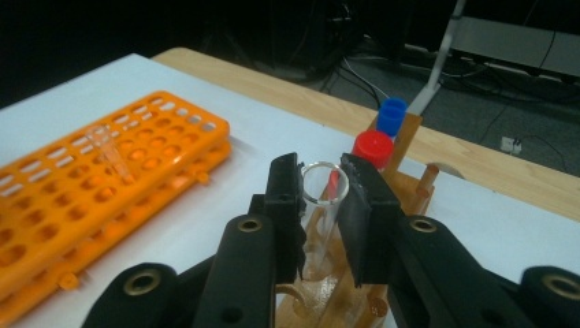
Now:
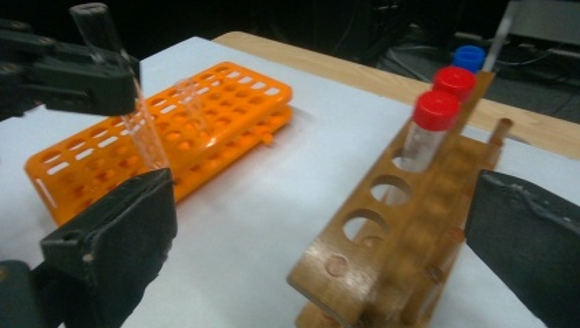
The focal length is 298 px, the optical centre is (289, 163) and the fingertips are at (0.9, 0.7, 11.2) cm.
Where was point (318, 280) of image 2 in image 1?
out of view
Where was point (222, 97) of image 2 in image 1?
[154, 132]
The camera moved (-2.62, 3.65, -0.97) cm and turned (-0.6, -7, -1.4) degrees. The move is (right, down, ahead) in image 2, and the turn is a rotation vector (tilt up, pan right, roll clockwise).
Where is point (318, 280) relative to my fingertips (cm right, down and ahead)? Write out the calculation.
In image 1: out of view, so can't triangulate
Depth by eye: about 13.5 cm
Right of the camera = (x - centre x) * depth / focal length = (318 - 289) * 13.5 / 298 = 1.3 cm
Down from the camera = (y - centre y) * depth / focal length = (280 - 163) * 13.5 / 298 = 5.3 cm
From the fingertips = (right, down, depth) - fingertips = (1.3, 5.3, 13.5) - (0.9, 0.7, 11.2) = (0.4, 4.6, 2.3) cm
Between the fingers? no
